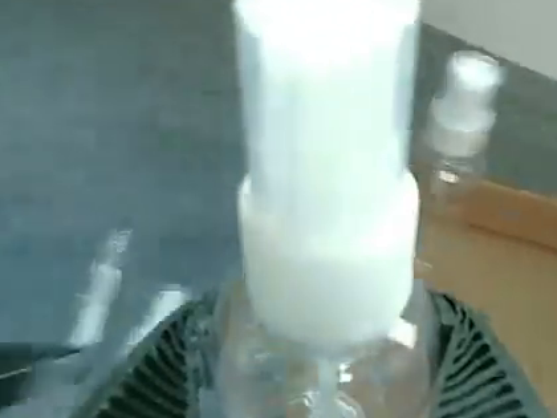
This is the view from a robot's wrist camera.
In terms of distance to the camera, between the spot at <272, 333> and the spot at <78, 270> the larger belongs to the spot at <78, 270>.
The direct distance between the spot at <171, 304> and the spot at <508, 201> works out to 19 centimeters.
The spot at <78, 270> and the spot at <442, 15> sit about 31 centimeters from each other.
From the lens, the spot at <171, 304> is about 33 centimeters away.
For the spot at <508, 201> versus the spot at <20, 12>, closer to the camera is the spot at <508, 201>.
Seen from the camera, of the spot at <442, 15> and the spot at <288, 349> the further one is the spot at <442, 15>.
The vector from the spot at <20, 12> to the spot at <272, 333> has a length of 45 centimeters.
